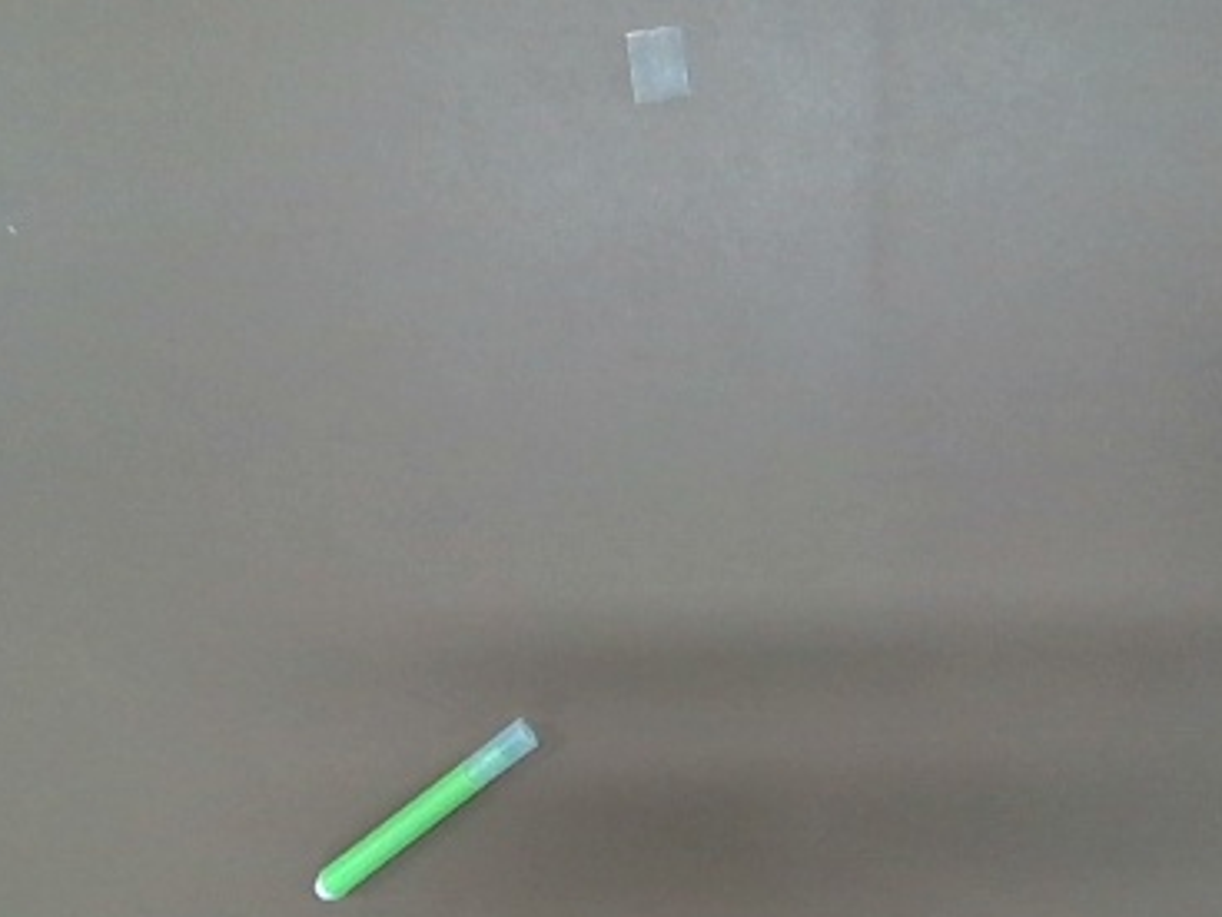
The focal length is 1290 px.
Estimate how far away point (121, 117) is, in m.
0.572
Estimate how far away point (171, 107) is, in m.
0.569
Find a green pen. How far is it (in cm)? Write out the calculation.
Location: (430, 809)
Endpoints: (316, 895), (532, 729)
Size in the image = √((532 - 316)² + (895 - 729)²) = 272 px
Actual size ≈ 13.7 cm
Distance from the camera = focal length · actual size / size in the image = 1290 · 13.7 / 272 = 65.0 cm
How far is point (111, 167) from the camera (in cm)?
57.6
